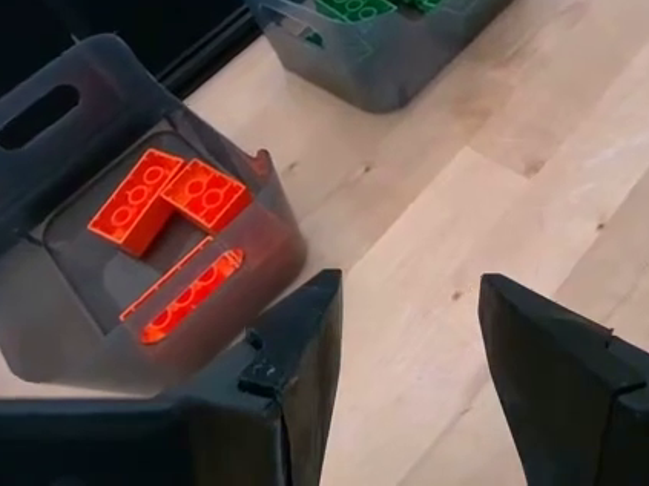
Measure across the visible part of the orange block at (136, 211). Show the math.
Real span ≈ 6.3 cm
Opposite edges: (114, 241), (178, 158)
Apparent span = √((178 − 114)² + (241 − 158)²) = 105 px
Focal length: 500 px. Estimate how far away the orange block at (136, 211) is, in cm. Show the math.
Distance = focal length × real span / apparent span = 500 × 6.3 / 105 = 30.0 cm
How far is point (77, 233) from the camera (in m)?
0.333
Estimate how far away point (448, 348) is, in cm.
24.4
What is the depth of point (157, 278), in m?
0.300
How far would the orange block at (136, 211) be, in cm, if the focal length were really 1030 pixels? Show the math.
Distance = focal length × real span / apparent span = 1030 × 6.3 / 105 = 61.8 cm
